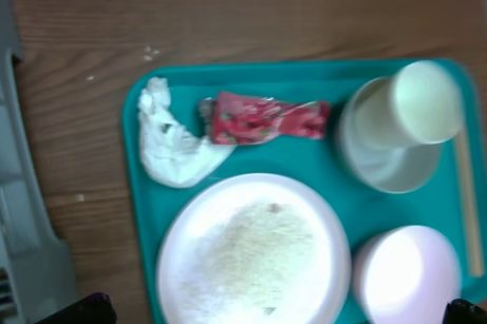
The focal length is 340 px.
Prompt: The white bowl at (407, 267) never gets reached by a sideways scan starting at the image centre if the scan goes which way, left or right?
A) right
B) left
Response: B

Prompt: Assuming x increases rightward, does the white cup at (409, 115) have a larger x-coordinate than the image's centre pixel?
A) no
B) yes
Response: B

